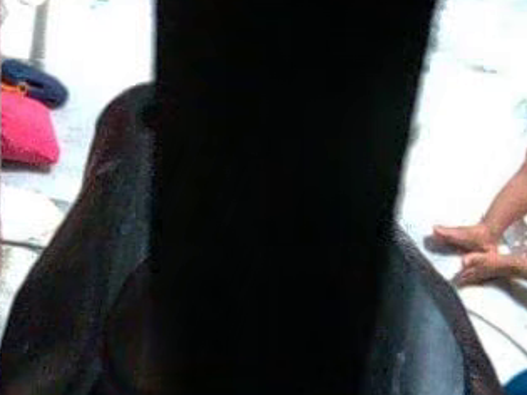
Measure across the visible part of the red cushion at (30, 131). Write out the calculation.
Real span: about 11.2 cm
Opposite edges: (30, 99), (30, 164)
Span in the image = 164 - 99 = 65 px
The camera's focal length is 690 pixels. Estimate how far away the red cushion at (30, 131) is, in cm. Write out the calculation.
Depth = focal length * real span / span in the image = 690 * 11.2 / 65 = 118.9 cm
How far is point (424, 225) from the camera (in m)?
1.19
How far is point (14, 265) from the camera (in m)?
1.00
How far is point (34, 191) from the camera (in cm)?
111.6
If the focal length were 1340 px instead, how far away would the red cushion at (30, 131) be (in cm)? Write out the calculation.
Depth = focal length * real span / span in the image = 1340 * 11.2 / 65 = 230.9 cm
